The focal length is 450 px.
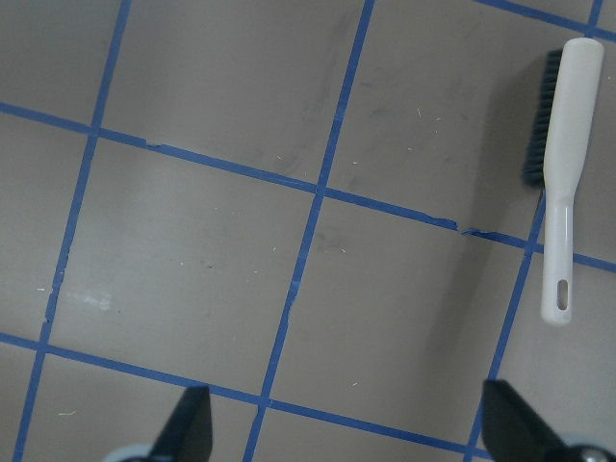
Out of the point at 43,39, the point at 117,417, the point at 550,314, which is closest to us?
the point at 550,314

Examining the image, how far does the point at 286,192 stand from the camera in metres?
0.474

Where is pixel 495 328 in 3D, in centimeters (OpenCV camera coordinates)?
(20.4, 10.6, 49.1)

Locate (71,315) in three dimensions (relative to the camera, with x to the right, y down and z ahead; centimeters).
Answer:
(-25.4, 8.9, 47.7)

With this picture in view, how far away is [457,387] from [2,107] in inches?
22.41

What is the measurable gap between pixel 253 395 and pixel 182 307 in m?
0.123

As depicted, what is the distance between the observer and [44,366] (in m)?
0.480

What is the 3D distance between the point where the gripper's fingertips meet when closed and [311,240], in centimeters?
32.2

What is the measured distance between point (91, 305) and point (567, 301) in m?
0.472

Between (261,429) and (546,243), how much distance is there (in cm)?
35.2

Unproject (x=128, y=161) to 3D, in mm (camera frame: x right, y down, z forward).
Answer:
(-189, -75, 467)

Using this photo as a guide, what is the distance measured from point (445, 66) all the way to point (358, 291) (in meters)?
0.255

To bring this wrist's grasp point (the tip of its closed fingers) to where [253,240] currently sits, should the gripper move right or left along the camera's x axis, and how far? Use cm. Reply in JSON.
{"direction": "left", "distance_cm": 7.1}

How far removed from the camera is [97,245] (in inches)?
18.61

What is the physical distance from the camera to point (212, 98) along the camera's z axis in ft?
1.527

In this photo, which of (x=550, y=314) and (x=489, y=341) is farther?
(x=489, y=341)

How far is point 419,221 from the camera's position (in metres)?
0.480

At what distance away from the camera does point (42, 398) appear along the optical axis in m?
0.483

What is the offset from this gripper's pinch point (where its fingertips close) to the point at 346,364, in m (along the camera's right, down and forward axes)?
(0.028, 0.086, 0.328)

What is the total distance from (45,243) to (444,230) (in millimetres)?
424

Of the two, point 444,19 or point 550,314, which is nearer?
point 550,314

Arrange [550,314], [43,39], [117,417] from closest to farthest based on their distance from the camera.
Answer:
[550,314], [43,39], [117,417]

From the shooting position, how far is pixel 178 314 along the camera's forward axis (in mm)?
480

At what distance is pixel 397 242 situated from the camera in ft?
1.578

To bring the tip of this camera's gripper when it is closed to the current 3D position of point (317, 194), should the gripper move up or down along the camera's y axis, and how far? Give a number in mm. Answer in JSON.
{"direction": "up", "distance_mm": 98}

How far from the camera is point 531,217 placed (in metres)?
0.483
